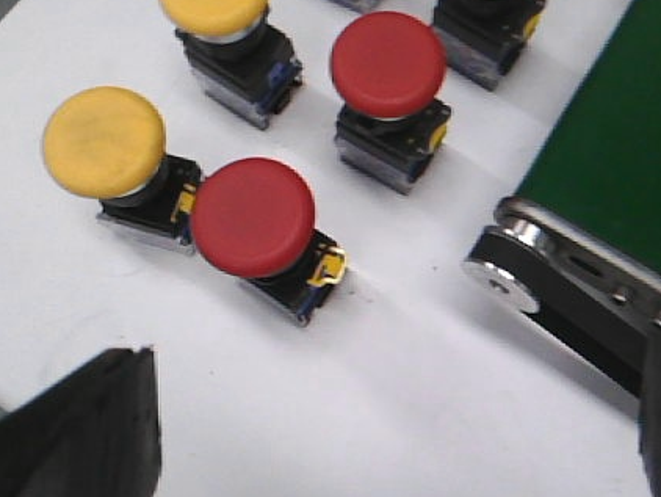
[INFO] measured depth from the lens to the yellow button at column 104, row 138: 248 mm
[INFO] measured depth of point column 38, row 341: 310 mm
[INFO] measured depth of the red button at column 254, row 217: 236 mm
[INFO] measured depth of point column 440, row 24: 300 mm
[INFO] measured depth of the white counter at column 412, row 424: 286 mm
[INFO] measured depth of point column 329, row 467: 285 mm
